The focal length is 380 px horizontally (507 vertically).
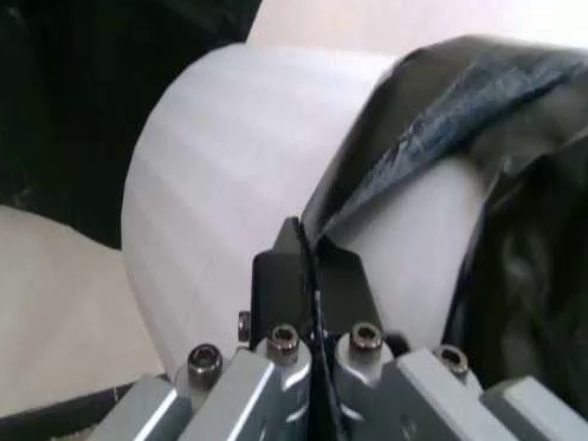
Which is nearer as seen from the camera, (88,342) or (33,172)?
(33,172)

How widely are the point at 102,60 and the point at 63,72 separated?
32 millimetres

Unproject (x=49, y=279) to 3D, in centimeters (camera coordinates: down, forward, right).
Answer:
(4.9, 40.5, -27.4)

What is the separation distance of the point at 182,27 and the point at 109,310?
0.31 metres

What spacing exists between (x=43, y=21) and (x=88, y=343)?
1.079ft

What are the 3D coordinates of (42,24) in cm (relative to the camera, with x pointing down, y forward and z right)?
(-11.1, 27.7, -19.0)

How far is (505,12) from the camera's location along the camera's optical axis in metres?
0.79

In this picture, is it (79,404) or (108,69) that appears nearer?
(108,69)

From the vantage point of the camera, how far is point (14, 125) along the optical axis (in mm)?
295

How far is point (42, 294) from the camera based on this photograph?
40.8cm

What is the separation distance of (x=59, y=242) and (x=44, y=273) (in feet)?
0.11

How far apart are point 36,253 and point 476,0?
76.0 cm

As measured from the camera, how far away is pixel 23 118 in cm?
29.8

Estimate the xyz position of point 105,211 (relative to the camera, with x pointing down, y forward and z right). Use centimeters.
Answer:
(-0.7, 37.8, -19.3)

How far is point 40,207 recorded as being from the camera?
353 millimetres

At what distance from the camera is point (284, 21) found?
45.9 centimetres

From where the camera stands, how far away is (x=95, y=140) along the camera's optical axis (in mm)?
340

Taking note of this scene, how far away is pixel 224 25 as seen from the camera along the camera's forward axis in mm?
340

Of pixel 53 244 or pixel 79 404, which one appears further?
pixel 79 404

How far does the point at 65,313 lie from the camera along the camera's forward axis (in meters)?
0.44

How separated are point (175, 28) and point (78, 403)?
0.44 m
